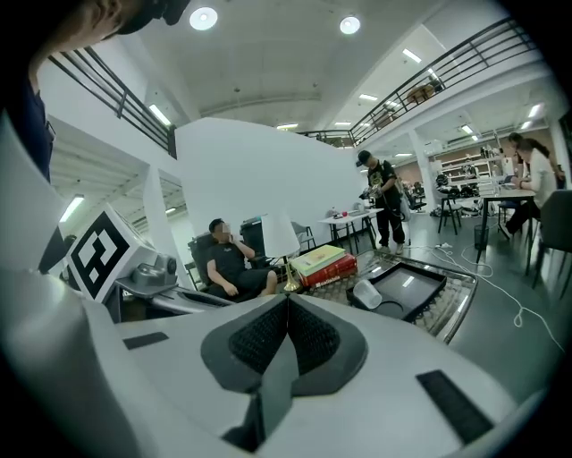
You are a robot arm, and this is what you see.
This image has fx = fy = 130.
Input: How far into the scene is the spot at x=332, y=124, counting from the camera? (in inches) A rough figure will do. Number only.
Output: 184
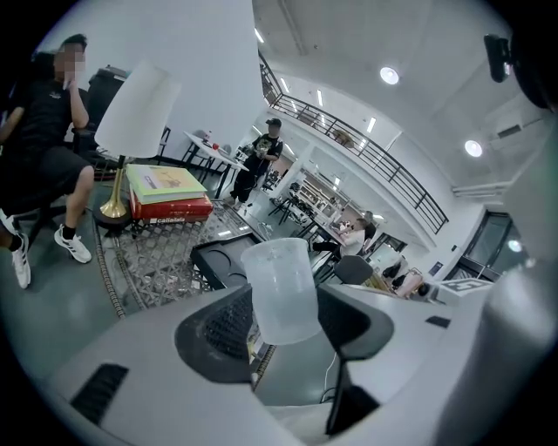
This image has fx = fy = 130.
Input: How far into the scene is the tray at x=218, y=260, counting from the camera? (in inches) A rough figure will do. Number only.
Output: 14
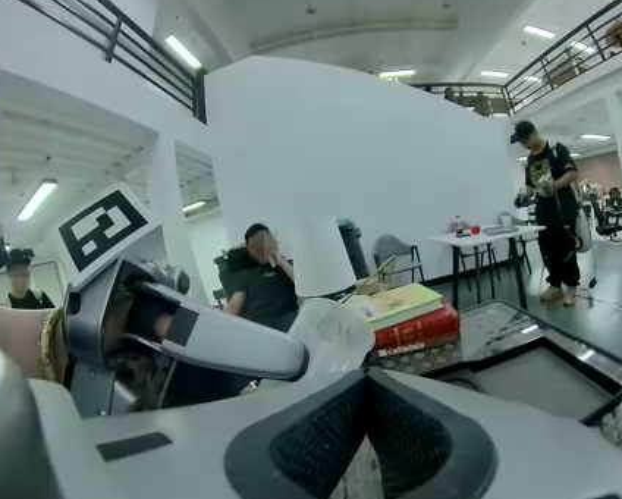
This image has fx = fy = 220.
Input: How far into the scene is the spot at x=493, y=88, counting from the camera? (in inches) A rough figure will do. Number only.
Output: 130
